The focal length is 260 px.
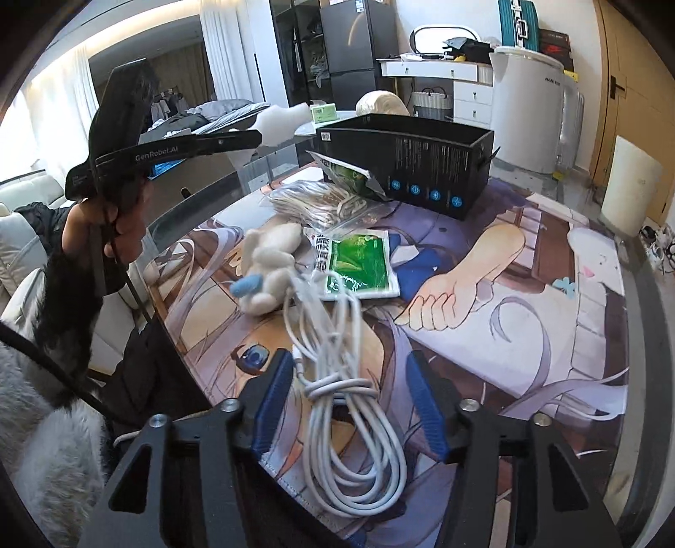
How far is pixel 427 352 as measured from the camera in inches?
5.40

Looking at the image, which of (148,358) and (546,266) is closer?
(546,266)

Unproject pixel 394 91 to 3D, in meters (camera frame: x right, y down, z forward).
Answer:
(0.400, -1.825, 1.808)

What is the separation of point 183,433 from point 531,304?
0.20 meters

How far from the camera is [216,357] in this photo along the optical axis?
0.15 m

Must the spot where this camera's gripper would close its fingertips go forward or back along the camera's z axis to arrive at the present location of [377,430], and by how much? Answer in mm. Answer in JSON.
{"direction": "back", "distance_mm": 22}

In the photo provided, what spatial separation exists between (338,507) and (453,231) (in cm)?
21.6

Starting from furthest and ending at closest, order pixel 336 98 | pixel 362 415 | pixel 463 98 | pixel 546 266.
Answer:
pixel 336 98 > pixel 463 98 > pixel 546 266 > pixel 362 415

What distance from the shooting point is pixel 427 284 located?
17.1cm

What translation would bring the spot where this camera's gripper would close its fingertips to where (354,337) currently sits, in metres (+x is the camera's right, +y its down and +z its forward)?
(0.001, -0.012, 0.011)

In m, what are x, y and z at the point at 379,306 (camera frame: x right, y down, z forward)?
(0.018, 0.009, 0.163)

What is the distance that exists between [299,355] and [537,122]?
47.4 centimetres

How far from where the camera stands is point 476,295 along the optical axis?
0.16m

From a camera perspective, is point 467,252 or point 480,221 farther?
point 480,221

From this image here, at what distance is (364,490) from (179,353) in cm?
14.8

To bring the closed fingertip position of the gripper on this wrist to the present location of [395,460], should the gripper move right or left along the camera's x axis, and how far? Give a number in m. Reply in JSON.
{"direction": "right", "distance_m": 0.019}

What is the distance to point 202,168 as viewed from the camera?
1.987 feet

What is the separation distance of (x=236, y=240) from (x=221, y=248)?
0.02 meters

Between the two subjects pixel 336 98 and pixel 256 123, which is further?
pixel 336 98

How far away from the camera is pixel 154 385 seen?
185 mm

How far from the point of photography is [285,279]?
15.6 centimetres

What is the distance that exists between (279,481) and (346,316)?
0.322ft

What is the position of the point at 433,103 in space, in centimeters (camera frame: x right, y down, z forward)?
(67.5, -152.3, 159.8)

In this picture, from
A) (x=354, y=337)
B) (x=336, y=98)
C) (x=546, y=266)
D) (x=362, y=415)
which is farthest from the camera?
(x=336, y=98)

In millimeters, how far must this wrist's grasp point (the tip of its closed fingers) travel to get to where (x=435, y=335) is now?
52

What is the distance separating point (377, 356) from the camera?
139mm

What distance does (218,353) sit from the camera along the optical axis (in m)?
0.15
